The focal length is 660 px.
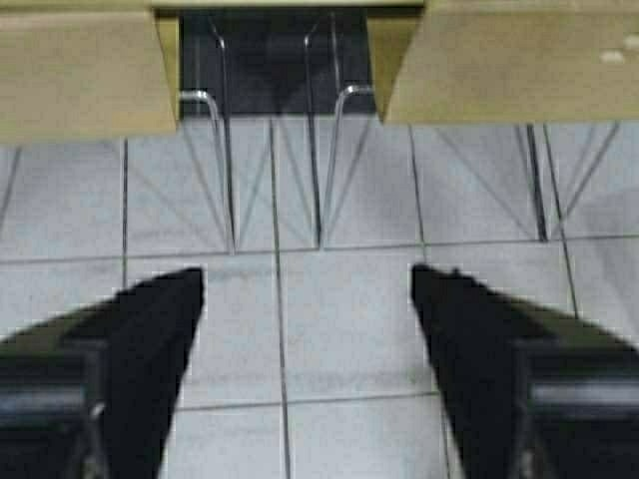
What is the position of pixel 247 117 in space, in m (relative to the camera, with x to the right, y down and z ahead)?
(-0.131, -0.257, 1.216)

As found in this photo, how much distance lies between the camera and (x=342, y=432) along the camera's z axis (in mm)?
1120

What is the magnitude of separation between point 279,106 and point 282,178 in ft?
0.454

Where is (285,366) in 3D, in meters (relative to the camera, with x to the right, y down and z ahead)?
(-0.058, 0.189, 1.137)

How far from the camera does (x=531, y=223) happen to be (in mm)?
1216

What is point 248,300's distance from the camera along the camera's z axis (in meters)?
1.158

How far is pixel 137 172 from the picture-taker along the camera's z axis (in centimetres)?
118.4

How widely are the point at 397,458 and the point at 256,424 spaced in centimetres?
24.6

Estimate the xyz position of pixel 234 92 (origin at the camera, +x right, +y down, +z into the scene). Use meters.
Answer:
(-0.156, -0.305, 1.224)

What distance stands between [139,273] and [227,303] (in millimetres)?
162

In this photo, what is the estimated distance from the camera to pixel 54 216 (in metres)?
1.159

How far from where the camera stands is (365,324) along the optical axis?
3.818 feet

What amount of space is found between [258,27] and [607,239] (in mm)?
762

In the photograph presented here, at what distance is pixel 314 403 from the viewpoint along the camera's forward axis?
3.696 feet

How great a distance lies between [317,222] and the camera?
47.03 inches

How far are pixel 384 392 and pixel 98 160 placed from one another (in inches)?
25.67

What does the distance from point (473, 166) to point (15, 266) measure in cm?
83.6

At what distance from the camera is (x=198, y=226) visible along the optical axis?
1178mm
